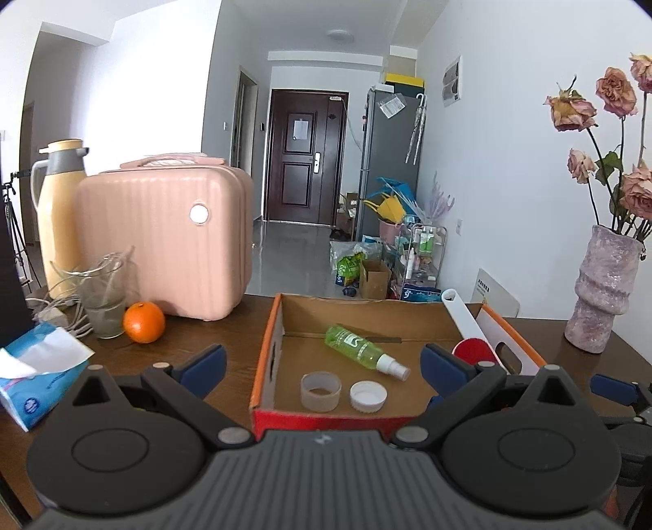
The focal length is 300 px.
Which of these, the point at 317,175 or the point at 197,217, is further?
the point at 317,175

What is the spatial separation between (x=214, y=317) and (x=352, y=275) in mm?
2134

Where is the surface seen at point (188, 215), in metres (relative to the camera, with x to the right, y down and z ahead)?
(-0.187, -0.077, 0.386)

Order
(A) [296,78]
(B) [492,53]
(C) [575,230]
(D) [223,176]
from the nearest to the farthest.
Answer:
1. (D) [223,176]
2. (C) [575,230]
3. (B) [492,53]
4. (A) [296,78]

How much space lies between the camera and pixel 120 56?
2011 mm

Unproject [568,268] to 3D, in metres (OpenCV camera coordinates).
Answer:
(0.803, -0.012, 0.765)

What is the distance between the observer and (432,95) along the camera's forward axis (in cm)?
232.5

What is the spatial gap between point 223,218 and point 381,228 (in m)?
2.513

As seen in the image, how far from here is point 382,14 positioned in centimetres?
224.7

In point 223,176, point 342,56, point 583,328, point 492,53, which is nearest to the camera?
point 223,176

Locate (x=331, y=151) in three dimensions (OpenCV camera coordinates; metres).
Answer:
(0.104, -1.842, 4.415)

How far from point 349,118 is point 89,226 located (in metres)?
4.484

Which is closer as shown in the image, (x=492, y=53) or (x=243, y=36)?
(x=492, y=53)

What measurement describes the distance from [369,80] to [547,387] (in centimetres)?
487.7

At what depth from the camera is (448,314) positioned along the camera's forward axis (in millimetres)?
454

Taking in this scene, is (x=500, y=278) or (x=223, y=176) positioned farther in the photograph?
(x=500, y=278)

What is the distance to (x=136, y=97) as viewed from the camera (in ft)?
7.157

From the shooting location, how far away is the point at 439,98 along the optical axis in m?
2.107

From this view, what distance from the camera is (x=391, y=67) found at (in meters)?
3.010

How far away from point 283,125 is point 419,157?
2.481 meters

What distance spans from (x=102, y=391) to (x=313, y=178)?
15.563 ft

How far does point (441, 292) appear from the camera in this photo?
194.3 centimetres

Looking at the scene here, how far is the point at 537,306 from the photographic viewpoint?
91.7 cm
